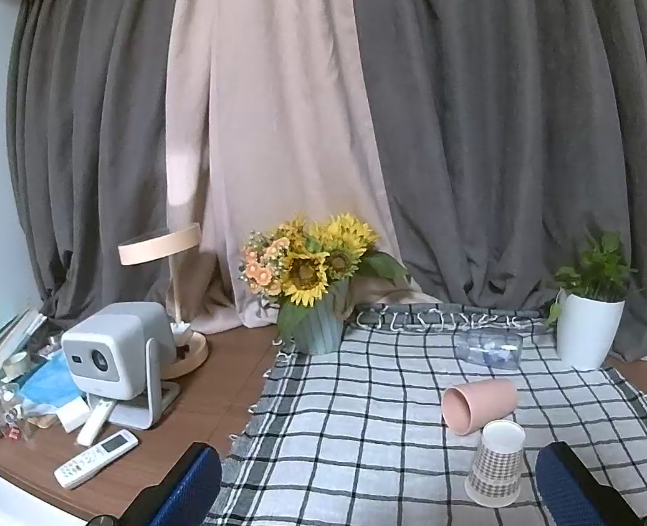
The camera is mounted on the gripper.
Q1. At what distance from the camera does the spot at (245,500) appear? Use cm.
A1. 39.9

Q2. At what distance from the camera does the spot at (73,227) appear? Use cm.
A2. 87.8

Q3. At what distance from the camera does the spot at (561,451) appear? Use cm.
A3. 8.1

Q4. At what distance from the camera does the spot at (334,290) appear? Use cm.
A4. 71.4

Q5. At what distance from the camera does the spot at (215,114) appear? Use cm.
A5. 78.1

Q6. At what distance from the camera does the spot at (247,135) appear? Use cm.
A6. 78.0

